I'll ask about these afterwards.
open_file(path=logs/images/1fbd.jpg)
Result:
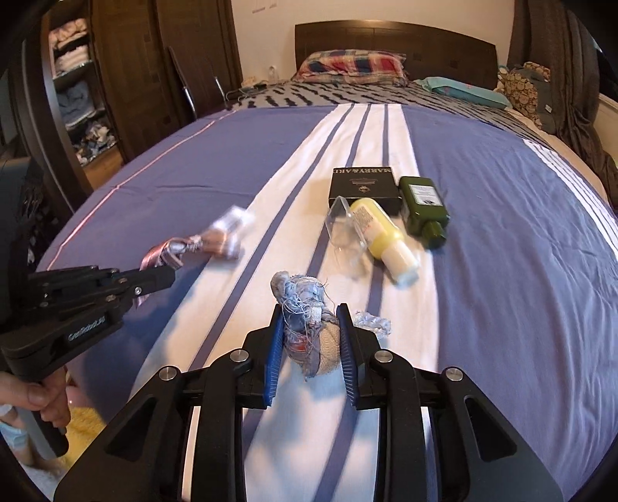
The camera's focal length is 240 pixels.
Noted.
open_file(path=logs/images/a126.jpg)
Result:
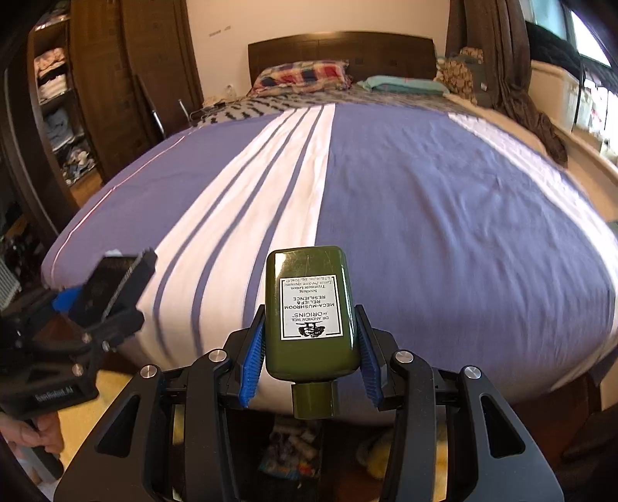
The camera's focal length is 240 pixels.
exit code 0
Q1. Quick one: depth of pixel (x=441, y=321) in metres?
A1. 0.156 m

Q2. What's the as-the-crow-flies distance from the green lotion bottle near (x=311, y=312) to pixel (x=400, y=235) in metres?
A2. 0.147 m

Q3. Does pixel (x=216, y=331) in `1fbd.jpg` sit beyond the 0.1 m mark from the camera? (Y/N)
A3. Y

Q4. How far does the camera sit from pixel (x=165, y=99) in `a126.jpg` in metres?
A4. 1.255 m

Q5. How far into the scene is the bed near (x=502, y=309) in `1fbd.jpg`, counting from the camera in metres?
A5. 0.135 m

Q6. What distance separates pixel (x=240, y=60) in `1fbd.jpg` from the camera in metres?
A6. 1.476 m

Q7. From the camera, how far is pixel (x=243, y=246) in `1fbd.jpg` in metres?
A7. 0.221 m

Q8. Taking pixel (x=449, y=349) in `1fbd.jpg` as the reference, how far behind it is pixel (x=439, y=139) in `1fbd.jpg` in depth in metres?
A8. 0.255 m

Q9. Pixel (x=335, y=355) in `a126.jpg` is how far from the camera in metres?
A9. 0.091 m

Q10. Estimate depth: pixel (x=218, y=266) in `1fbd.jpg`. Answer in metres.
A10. 0.206 m

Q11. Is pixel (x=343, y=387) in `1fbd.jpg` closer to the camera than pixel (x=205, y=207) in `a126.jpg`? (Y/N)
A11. Y

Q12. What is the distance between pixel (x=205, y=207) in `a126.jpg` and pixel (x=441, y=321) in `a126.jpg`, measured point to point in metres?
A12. 0.317 m

